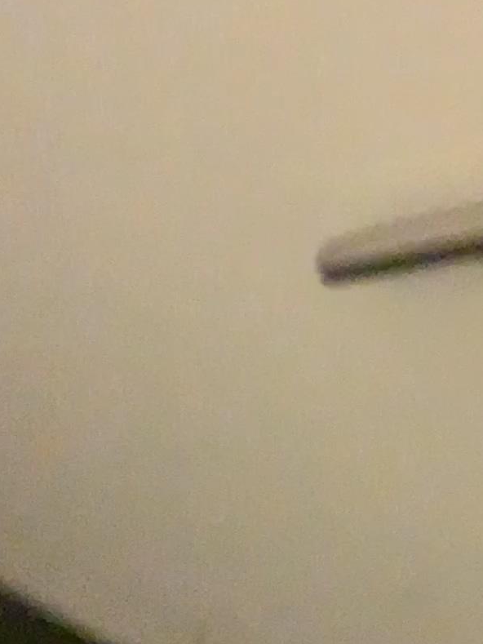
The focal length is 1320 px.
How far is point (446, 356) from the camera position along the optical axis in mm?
1294

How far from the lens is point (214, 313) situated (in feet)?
4.78

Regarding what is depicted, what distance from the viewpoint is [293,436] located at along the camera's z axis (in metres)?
1.49

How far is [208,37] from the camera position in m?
1.25

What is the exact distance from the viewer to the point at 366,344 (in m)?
1.35

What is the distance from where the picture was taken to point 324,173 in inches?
49.5

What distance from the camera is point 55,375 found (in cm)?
169

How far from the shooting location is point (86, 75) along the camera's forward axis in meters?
1.37
